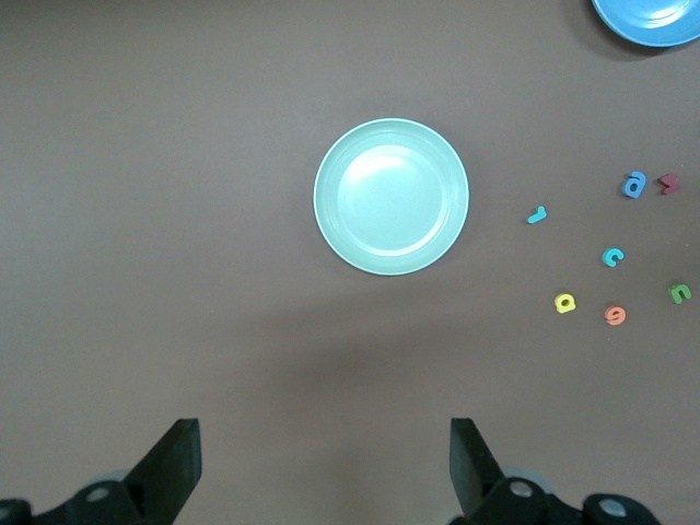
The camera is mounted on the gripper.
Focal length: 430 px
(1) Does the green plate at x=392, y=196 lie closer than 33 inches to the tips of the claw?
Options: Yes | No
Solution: Yes
